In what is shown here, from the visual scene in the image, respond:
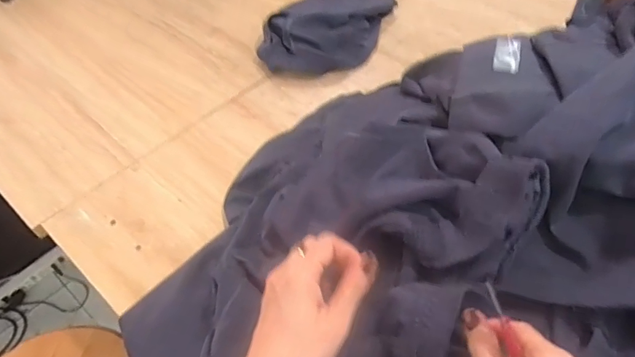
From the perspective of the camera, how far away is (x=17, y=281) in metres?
1.390

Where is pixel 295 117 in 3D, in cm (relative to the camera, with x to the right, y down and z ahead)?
(-3.9, -11.4, 80.1)

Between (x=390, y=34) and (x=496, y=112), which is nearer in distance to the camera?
(x=496, y=112)

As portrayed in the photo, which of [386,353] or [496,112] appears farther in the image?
[496,112]

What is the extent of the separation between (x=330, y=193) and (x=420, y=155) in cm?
12.6

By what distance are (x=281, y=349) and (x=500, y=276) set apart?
207 mm

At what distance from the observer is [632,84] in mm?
361

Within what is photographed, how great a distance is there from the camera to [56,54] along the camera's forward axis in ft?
2.963

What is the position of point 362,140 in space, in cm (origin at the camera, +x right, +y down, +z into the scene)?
(5.6, -4.6, 50.9)

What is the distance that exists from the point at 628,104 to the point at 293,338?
13.45 inches

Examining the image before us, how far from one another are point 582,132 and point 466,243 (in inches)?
5.61

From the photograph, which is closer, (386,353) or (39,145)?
(386,353)

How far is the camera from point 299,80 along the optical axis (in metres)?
0.846

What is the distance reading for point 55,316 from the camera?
4.519 feet

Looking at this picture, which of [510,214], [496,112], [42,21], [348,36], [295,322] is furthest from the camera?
[42,21]

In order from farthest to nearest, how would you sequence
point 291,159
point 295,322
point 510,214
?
point 291,159
point 510,214
point 295,322

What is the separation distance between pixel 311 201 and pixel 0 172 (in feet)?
1.686

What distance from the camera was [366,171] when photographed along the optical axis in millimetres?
485

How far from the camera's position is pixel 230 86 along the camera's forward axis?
83.2 centimetres

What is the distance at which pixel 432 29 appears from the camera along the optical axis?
36.76 inches

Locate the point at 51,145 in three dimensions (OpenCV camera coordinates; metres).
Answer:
(-0.440, -0.056, 0.745)

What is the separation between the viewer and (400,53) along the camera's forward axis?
35.29 inches

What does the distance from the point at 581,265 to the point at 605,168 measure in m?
0.090
